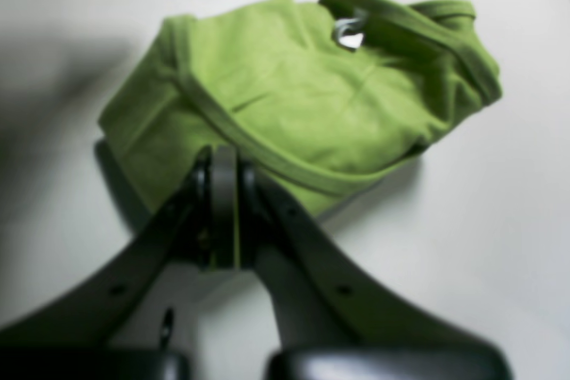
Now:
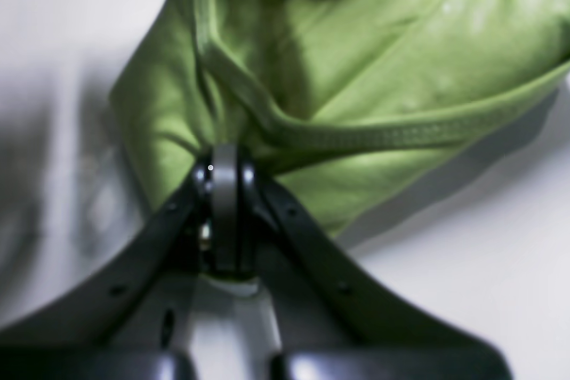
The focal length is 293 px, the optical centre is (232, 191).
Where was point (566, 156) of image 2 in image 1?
[398, 211]
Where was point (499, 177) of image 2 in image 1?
[363, 220]
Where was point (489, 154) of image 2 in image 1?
[360, 206]
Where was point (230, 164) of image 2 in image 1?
moved
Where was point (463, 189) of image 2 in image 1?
[343, 226]
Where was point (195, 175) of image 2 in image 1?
on the gripper
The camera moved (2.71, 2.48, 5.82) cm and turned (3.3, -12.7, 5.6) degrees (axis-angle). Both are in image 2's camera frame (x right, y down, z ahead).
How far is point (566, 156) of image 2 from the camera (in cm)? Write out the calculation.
Same point in image 1: (398, 211)
Lens distortion: too large to triangulate
Depth ≈ 10.9 cm
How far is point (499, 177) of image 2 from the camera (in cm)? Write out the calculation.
Same point in image 1: (363, 220)
Lens distortion: small
Without the rotation = (363, 220) rotated by (-3.3, 12.7, -5.6) degrees = (456, 224)
Parallax in y = 224 - 177 = 47 px
Pixels from centre = 224 - 191 = 33 px
Depth = (focal length × move down - pixels from centre × move ahead) / parallax = (293 × 2.48 - 33 × 5.82) / 47 = (726.64 - 192.06) / 47 = 534.58 / 47 = 11.4 cm
